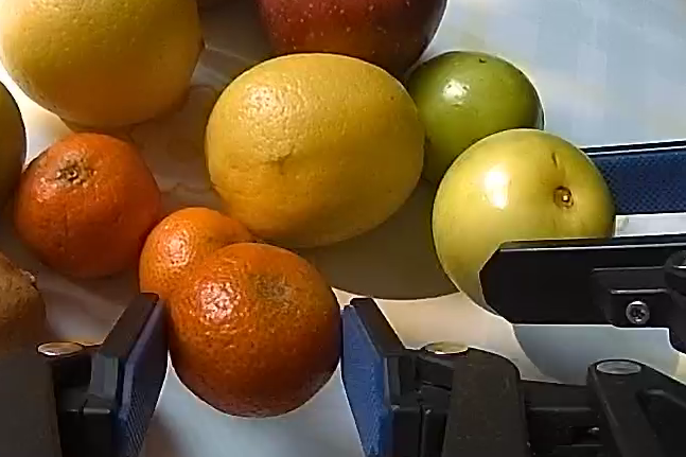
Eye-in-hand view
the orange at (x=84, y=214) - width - 3.6 centimetres
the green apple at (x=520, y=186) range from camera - 17.6 centimetres
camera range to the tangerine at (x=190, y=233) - 19.6 centimetres
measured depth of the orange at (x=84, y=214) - 19.5 centimetres
